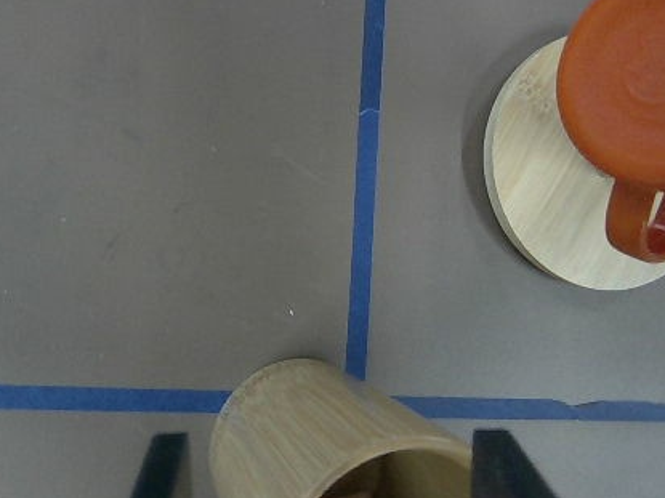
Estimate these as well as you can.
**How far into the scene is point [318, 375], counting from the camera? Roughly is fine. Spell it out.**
three hundred twelve millimetres

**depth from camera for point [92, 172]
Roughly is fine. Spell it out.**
three hundred eleven millimetres

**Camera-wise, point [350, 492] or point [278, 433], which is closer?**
point [278, 433]

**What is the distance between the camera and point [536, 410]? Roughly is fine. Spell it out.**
three hundred seventy-three millimetres

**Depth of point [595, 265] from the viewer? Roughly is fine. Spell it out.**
three hundred sixty-four millimetres

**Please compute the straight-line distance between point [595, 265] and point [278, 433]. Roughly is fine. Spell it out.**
one hundred eighty-seven millimetres

